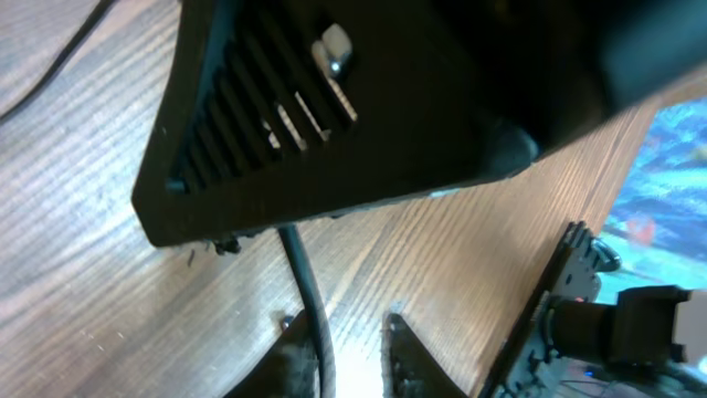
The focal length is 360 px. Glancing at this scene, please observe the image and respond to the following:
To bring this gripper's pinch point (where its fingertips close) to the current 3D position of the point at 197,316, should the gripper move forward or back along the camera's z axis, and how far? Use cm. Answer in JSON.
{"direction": "forward", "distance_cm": 17.6}

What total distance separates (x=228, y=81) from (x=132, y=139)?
24.7 cm

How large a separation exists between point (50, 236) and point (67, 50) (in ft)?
0.44

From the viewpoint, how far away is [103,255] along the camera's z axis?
0.819ft

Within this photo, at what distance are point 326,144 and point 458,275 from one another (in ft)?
1.22

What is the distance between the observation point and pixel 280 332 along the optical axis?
29.8 cm

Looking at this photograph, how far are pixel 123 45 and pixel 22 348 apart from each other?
220 mm

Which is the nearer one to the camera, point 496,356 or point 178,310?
point 178,310

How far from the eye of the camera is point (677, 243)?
2.792 ft

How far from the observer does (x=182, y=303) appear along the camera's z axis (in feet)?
0.88

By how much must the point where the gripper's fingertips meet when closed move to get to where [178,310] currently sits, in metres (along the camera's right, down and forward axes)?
(-0.130, 0.049, 0.171)

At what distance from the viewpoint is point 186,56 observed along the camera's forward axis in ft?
0.21

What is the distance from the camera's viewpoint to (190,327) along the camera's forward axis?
0.27m

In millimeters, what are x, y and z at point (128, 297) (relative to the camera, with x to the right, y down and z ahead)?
(-161, 70, 253)

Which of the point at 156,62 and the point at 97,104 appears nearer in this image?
the point at 97,104

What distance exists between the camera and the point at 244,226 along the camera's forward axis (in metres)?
0.07

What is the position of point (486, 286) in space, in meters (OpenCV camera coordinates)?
(0.151, 0.100, 0.409)

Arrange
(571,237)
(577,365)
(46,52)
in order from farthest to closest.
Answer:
1. (571,237)
2. (577,365)
3. (46,52)

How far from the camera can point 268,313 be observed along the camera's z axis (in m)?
0.30

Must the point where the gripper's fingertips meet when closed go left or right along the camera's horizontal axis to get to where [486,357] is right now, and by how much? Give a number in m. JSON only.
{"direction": "right", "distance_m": 0.147}

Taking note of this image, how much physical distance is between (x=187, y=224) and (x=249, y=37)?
39mm

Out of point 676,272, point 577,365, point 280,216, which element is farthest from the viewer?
point 676,272

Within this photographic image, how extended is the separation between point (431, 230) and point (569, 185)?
26.1 centimetres

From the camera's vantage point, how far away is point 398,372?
0.234ft

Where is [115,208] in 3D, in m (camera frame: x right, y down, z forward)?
(-0.173, 0.006, 0.257)

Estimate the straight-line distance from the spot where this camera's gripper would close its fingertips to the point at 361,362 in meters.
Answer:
0.26

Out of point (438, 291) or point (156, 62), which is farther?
point (438, 291)
